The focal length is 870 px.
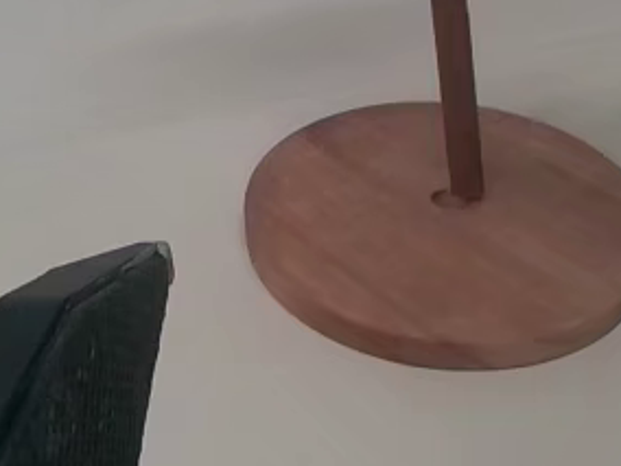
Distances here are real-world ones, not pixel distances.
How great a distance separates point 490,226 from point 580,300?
0.041 m

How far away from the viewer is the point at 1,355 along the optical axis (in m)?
0.073

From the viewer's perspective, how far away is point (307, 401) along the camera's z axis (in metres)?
0.232

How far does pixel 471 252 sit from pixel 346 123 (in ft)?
0.285

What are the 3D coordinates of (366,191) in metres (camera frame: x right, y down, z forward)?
(0.019, -0.015, 0.295)

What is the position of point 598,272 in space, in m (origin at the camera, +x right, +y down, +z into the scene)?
(0.088, 0.012, 0.261)

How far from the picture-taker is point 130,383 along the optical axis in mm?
92

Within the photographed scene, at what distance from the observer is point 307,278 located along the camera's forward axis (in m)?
0.256

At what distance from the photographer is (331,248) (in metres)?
0.268

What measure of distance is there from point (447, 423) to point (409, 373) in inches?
0.78

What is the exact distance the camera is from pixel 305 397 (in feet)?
0.765

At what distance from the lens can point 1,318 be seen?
0.254 feet

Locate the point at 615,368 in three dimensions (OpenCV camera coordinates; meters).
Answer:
(0.087, 0.039, 0.242)

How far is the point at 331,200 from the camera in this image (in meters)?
0.289

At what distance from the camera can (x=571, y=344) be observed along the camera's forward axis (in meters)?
0.245
